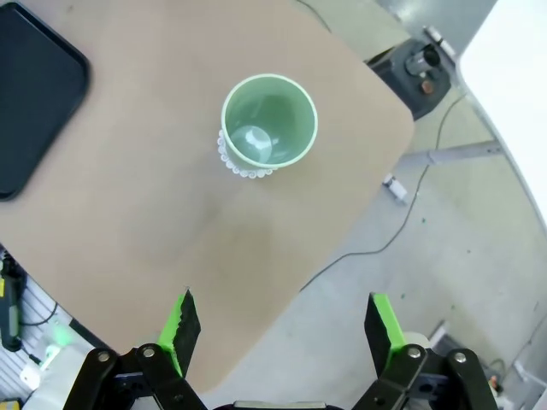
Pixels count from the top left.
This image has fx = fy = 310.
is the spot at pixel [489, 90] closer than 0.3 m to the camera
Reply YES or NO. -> NO.
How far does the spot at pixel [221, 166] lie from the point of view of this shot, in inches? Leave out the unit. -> 16.3
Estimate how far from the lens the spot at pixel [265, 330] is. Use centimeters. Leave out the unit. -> 43.9
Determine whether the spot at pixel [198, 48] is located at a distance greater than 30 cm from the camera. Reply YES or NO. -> YES.
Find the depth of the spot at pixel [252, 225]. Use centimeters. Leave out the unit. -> 42.7
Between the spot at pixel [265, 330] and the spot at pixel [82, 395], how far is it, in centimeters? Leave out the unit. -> 39.5
